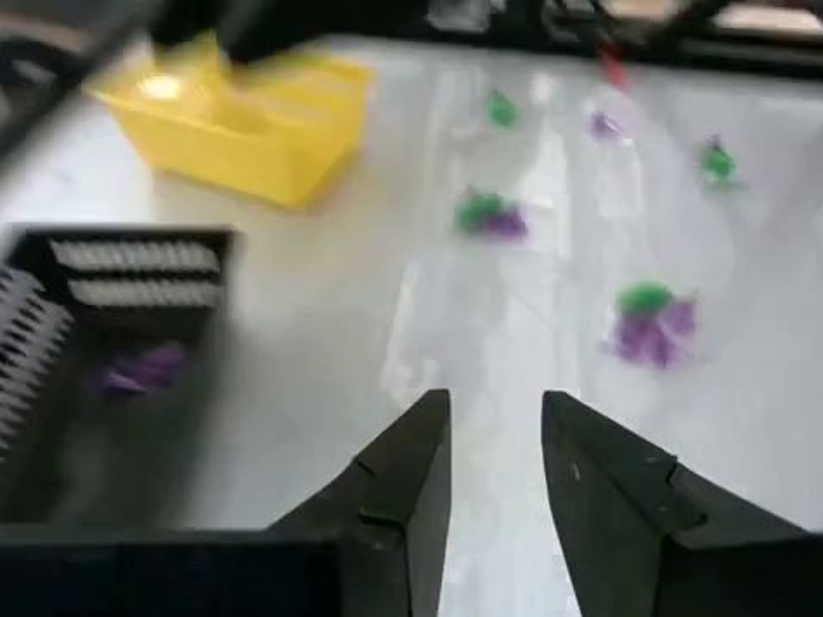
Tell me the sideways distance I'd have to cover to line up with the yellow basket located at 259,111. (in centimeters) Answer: 15.8 cm to the left.
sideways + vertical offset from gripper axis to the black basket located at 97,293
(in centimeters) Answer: 19.8 cm to the left, 3.5 cm down.
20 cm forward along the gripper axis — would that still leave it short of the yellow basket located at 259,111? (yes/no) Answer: Yes.
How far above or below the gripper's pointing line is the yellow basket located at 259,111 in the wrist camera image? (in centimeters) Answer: 5.7 cm up.
